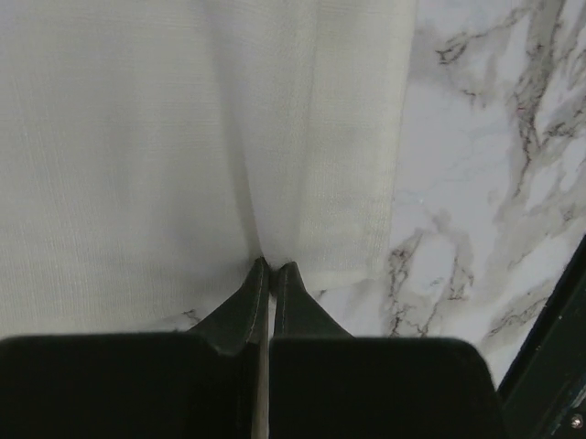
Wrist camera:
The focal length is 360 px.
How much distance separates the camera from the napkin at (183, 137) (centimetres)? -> 12.7 cm
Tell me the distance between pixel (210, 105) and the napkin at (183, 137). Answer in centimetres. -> 1.5 cm
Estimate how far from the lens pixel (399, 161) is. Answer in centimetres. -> 15.1 cm
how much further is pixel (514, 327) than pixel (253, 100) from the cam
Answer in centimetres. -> 9.1 cm
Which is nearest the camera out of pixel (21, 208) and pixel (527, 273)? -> Pixel (21, 208)
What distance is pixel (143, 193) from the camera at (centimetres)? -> 13.0 cm
